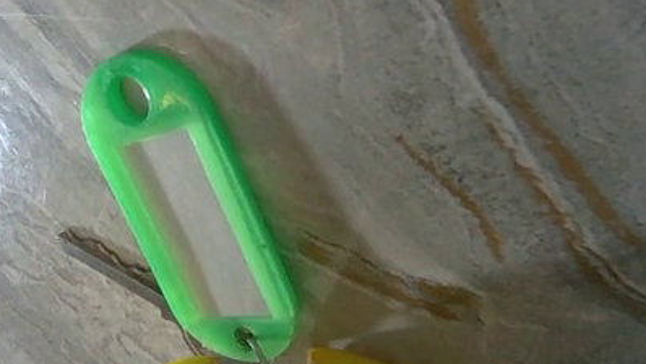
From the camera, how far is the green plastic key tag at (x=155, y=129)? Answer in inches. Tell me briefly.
The green plastic key tag at (x=155, y=129) has a depth from the camera of 3.4 inches.
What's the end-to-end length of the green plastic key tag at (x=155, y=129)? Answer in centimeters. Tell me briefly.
The longest side of the green plastic key tag at (x=155, y=129) is approximately 4.8 centimeters.
